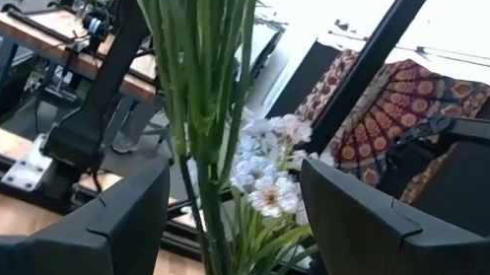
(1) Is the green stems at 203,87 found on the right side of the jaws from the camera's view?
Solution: No.
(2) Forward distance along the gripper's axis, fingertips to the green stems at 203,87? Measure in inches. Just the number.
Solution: 0.5
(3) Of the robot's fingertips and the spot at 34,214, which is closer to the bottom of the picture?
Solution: The spot at 34,214.
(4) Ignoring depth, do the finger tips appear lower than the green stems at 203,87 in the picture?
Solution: Yes.
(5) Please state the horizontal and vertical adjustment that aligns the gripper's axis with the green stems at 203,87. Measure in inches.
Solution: 0.5 left; 1.1 up
